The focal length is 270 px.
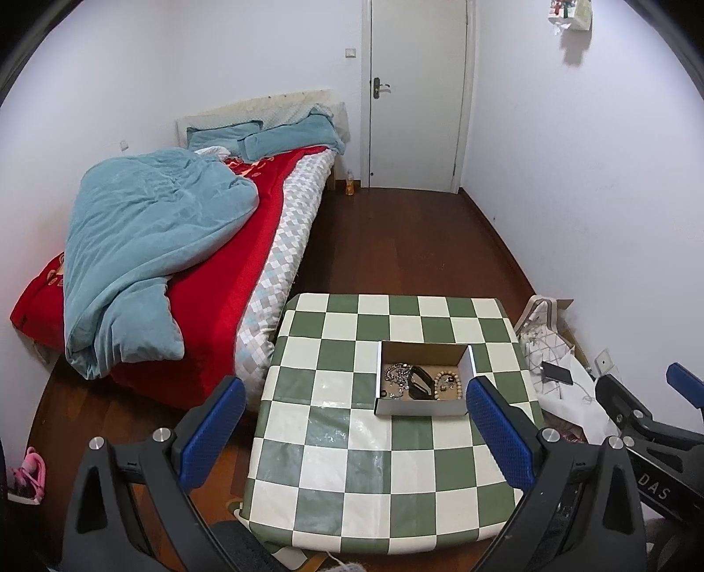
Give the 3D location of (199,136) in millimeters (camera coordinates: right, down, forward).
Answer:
(-1359, -1422, 1765)

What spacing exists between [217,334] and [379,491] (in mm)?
435

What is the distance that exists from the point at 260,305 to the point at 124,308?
1.096 feet

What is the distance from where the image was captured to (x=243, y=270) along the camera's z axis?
2.204 ft

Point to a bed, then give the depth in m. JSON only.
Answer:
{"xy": [281, 229], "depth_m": 0.873}

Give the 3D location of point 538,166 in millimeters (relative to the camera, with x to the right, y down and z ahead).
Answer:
(960, -685, 1039)

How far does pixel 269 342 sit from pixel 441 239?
4.680ft

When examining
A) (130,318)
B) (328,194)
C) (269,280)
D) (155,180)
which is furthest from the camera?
(328,194)

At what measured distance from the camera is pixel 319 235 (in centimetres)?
169.1

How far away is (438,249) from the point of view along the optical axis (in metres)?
1.59

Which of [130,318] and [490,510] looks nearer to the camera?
[490,510]

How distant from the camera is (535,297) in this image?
32.88 inches

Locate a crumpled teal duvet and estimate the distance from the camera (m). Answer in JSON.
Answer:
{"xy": [145, 247], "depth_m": 0.530}

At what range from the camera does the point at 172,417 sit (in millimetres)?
791

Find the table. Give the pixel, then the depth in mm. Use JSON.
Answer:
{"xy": [352, 444], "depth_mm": 408}

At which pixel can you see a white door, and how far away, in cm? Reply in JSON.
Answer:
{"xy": [415, 92], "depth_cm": 166.1}

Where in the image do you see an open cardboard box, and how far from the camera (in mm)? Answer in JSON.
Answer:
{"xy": [420, 407], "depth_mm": 415}

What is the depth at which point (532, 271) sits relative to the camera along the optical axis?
1234 mm

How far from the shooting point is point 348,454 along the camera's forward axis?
15.50 inches

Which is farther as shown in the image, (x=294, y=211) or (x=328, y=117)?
(x=328, y=117)

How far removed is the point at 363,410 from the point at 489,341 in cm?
32.8

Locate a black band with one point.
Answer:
[421,383]

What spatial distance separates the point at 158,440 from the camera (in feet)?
0.20
